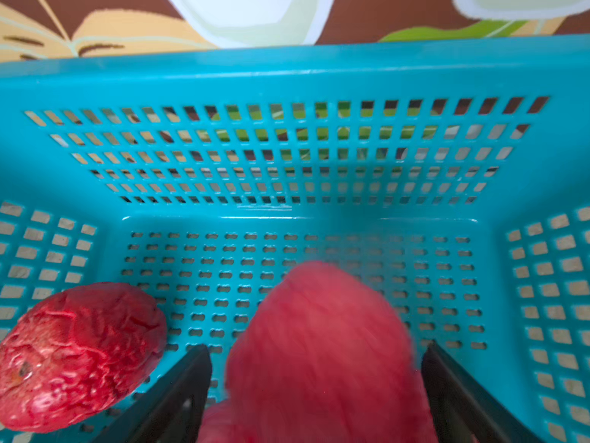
**Question:** Robot self-check: advance 5 cm in gripper direction; still short of the teal basket at pixel (469, 169)?
**Answer:** Yes.

**Question:** Which way is the teal basket at pixel (469, 169) from the gripper, left or right?
**Answer:** right

**Question:** Is moving up or moving down in the wrist cam view what aims the gripper at the teal basket at pixel (469, 169)?
**Answer:** up

